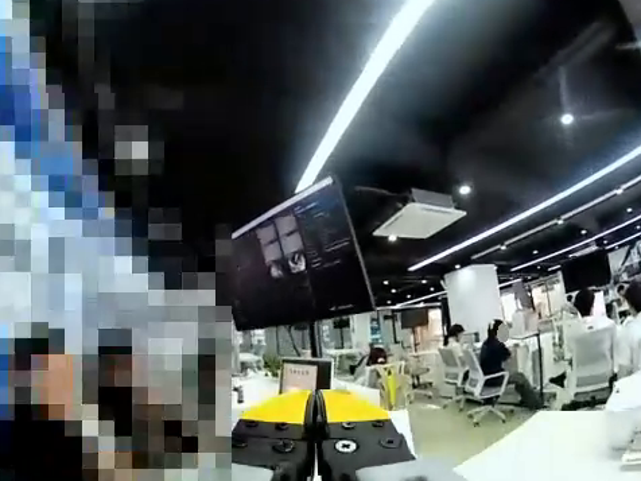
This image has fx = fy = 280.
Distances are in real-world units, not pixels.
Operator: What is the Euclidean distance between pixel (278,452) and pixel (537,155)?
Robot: Approx. 3.80 m.
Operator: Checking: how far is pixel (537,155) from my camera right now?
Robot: Approx. 2.56 m.
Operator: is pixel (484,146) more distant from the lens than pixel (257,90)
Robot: Yes.
